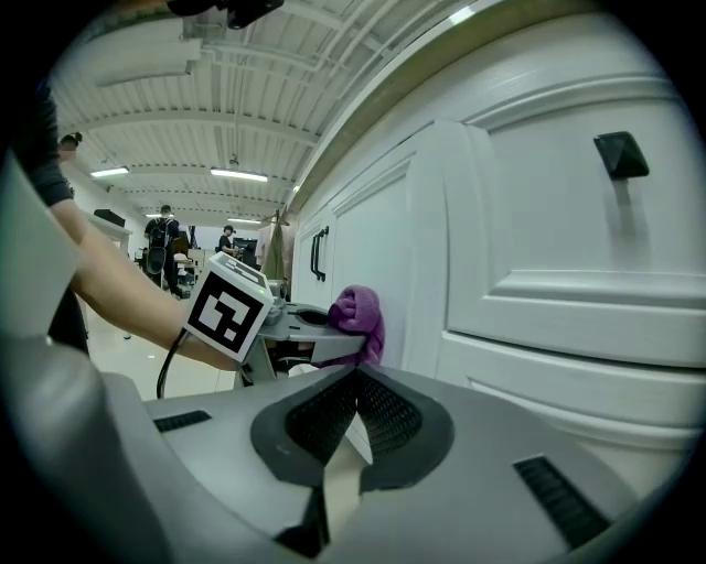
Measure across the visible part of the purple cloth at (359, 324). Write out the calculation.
Physical span: about 6.3 cm
Edges: (330, 324), (383, 325)
Span in pixels = sqrt((383 - 330)^2 + (325 - 324)^2) = 53 px
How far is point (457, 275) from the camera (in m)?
0.124
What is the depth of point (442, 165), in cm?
13.1
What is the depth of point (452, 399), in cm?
6.1
